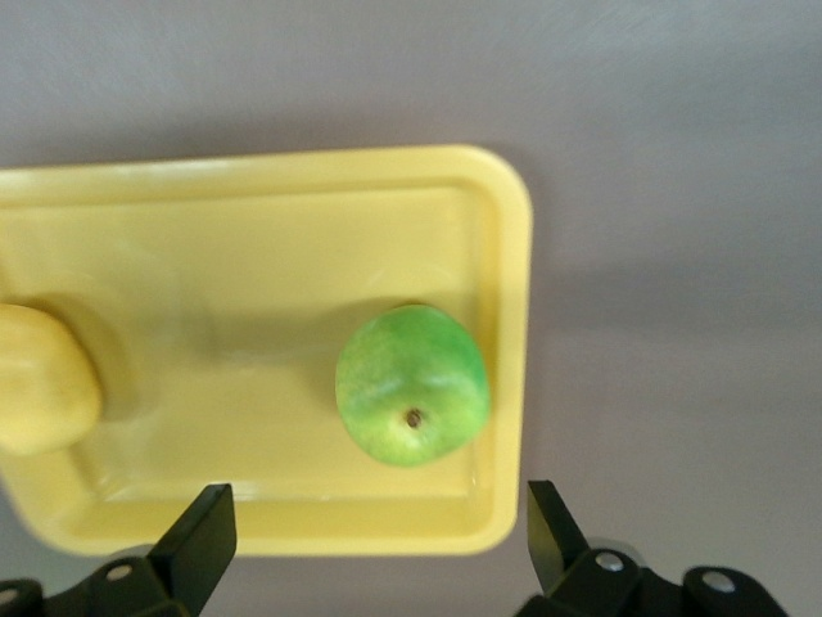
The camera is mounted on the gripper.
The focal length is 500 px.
(1) How far in front of the end effector tip, along its axis, is the small round bright-green apple seen at column 412, row 379? Round it.
Solution: It's 3 inches.
(2) How far are you from the tray seen at column 212, row 282? Measure from the fingertips. Round it.
Solution: 7 inches.
(3) left or right to line up w/ the small round bright-green apple seen at column 412, row 379?
Solution: Right, that's it.
